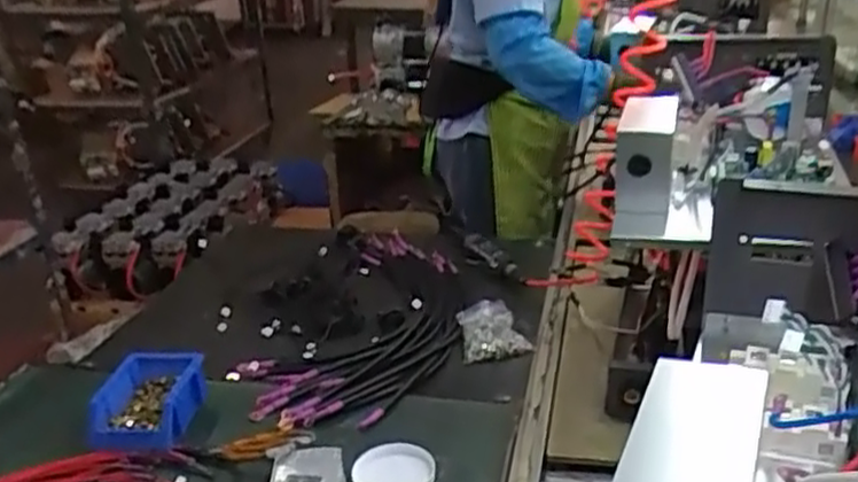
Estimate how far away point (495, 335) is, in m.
1.286
